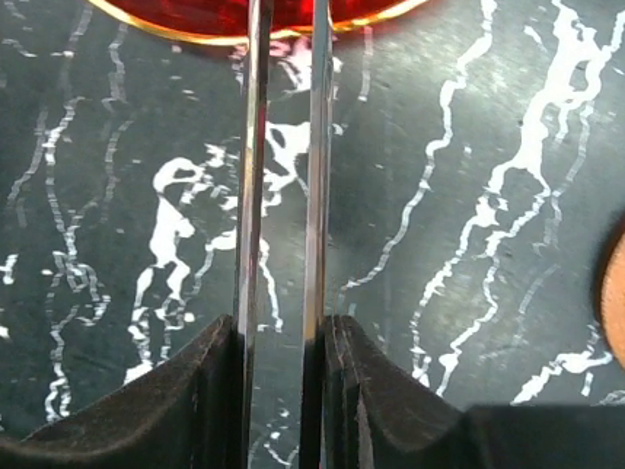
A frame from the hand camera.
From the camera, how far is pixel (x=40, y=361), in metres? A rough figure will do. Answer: 0.28
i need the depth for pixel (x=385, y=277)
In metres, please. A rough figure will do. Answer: 0.26
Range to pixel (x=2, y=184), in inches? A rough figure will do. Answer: 10
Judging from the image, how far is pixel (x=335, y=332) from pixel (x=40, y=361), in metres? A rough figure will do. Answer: 0.22
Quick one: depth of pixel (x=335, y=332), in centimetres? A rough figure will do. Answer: 13
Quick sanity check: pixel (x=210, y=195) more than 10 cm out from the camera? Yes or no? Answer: Yes.
